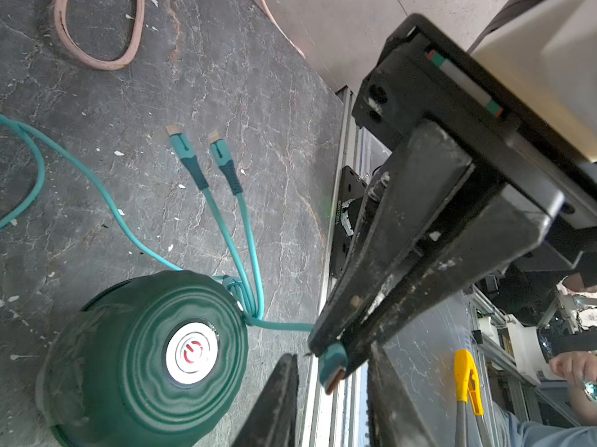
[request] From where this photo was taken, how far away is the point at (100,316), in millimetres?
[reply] 151 millimetres, roughly.
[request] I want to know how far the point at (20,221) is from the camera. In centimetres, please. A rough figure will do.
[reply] It's about 22 centimetres away.
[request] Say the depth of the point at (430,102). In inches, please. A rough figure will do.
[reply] 3 inches from the camera.
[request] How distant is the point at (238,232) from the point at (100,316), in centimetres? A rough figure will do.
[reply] Close to 19 centimetres.
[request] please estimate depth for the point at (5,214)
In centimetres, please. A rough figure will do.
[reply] I'd say 22 centimetres.
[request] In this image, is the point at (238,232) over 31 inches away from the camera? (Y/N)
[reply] N.
